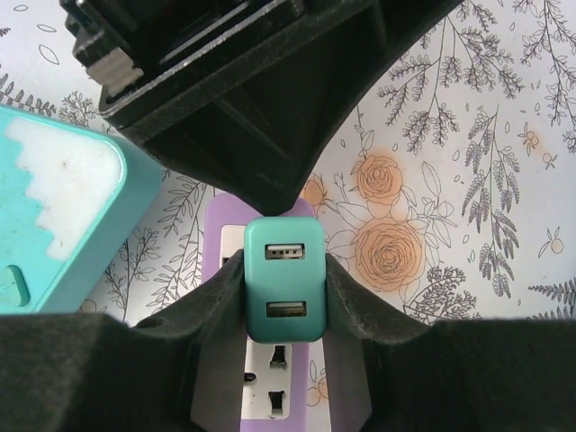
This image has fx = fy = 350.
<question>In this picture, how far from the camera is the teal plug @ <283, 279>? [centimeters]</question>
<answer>11.0 cm</answer>
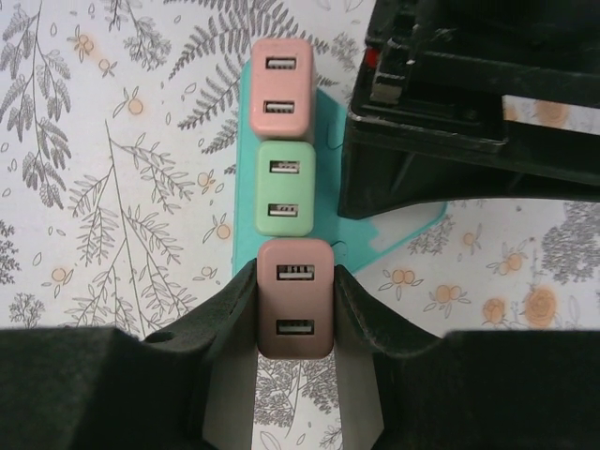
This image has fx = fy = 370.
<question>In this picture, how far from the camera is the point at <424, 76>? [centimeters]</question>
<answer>11.3 cm</answer>
